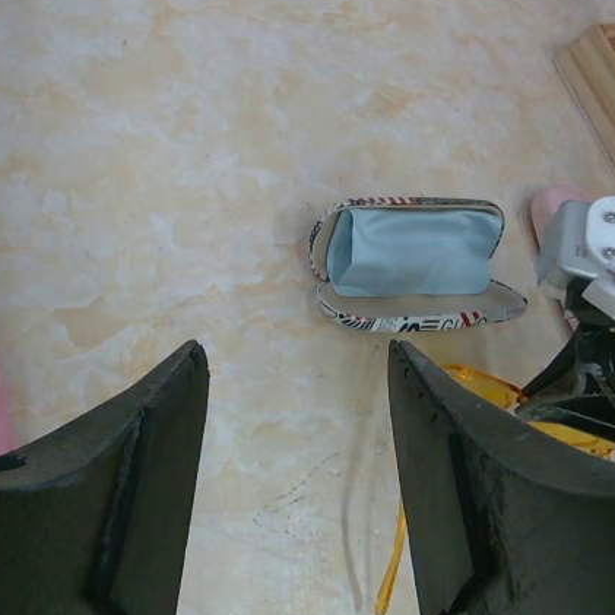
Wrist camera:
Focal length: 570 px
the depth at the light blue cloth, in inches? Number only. 15
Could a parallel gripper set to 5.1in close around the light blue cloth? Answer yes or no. Yes.
